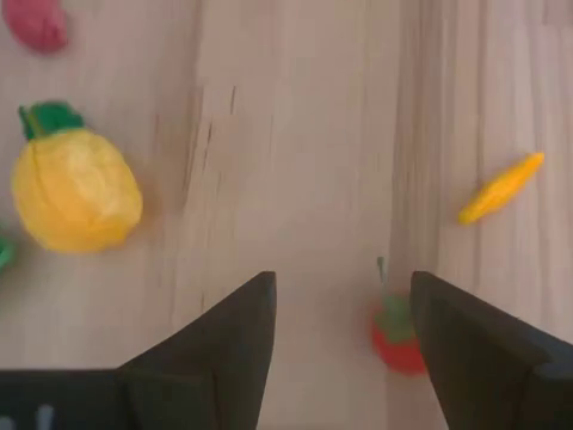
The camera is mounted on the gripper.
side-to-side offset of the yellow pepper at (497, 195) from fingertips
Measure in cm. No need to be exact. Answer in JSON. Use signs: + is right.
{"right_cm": 9}
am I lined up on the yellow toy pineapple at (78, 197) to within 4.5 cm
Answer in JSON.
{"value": false}
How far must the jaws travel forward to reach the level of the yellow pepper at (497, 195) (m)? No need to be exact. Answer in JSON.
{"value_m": 0.10}
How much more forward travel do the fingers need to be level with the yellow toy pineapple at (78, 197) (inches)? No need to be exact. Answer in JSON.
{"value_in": 2}
